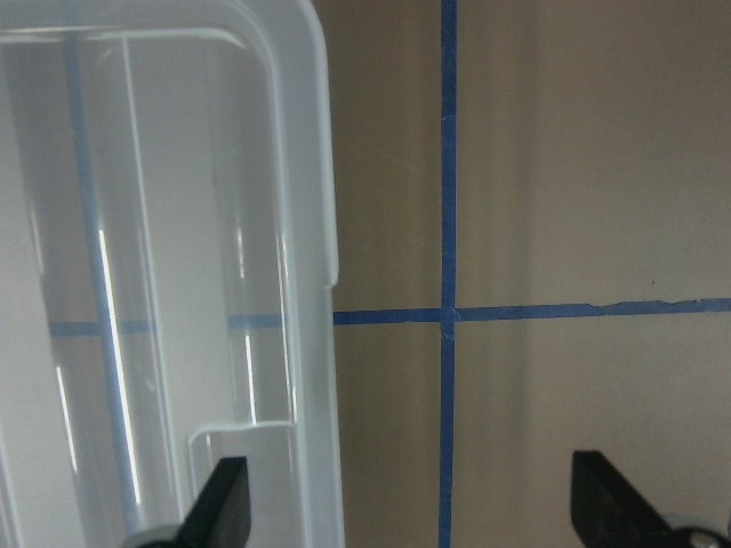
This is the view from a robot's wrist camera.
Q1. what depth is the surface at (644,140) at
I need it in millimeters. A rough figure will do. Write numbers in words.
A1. Three hundred sixty-four millimetres

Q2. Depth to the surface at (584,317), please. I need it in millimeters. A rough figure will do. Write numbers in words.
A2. Three hundred eighty-eight millimetres

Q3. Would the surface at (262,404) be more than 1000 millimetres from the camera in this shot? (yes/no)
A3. No

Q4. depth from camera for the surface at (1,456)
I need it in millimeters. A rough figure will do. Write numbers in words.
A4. Three hundred eighty-three millimetres

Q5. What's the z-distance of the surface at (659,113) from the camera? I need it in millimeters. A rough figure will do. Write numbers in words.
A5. Three hundred sixty millimetres

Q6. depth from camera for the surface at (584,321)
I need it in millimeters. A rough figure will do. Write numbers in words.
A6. Three hundred eighty-nine millimetres

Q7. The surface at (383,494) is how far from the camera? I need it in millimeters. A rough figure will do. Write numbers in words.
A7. Four hundred eight millimetres

